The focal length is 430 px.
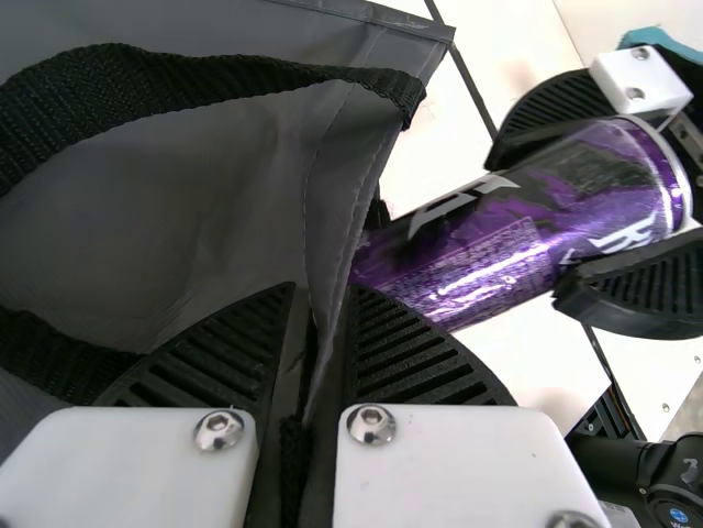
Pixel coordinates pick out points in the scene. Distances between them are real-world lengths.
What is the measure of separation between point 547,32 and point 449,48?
251 millimetres

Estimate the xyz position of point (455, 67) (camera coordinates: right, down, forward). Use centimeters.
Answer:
(13.6, -24.8, 55.8)

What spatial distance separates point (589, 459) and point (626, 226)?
41.9cm

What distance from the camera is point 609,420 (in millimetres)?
538

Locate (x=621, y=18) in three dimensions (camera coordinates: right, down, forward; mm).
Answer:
(425, -377, 669)

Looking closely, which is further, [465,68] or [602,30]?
[602,30]

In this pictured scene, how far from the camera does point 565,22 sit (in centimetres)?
72.8

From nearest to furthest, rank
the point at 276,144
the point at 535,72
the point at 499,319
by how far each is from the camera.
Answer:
1. the point at 276,144
2. the point at 499,319
3. the point at 535,72

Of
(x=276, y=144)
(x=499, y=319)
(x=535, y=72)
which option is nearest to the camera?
(x=276, y=144)

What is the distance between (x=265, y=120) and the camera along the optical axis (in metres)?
0.285

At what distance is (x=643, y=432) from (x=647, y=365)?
0.096m

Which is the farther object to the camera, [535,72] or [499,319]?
[535,72]

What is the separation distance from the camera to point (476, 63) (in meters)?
0.578

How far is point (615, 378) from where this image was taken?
56.6 centimetres

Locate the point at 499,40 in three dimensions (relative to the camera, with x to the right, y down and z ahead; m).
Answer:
(0.215, -0.316, 0.619)

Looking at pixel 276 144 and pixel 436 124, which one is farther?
pixel 436 124

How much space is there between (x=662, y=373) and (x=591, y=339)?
168 millimetres

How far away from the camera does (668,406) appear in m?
0.611

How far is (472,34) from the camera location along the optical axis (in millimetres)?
591

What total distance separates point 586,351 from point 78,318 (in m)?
0.560

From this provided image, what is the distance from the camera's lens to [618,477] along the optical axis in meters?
0.414

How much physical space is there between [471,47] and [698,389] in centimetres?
62.4

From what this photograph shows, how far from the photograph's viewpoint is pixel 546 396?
49.4 cm
